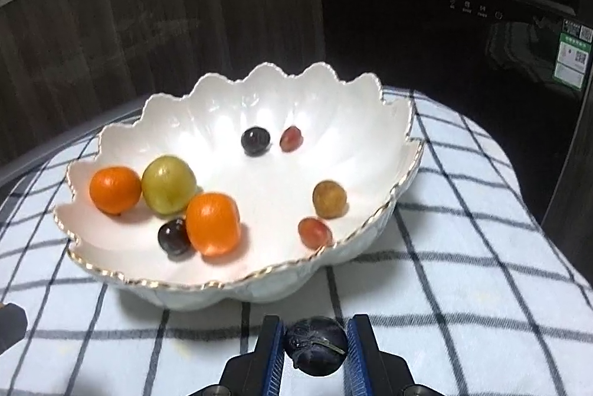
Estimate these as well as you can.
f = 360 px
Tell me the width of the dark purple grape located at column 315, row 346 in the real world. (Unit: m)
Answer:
0.019 meters
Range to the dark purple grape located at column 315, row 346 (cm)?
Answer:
10.8 centimeters
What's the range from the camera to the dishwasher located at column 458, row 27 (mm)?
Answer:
466 millimeters
